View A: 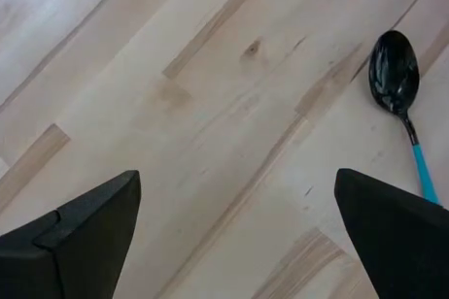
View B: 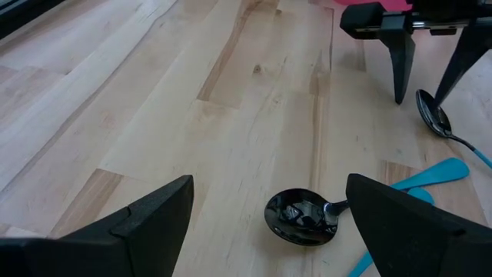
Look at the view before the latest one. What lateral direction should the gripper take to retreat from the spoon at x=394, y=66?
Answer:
left
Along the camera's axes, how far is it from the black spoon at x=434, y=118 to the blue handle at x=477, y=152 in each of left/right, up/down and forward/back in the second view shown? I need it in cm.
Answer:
right: 2.9, down: 3.4, back: 1.5
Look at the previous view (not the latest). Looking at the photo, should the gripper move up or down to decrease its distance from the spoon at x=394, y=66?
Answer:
up
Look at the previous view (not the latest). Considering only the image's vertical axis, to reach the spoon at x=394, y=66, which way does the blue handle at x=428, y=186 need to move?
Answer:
up
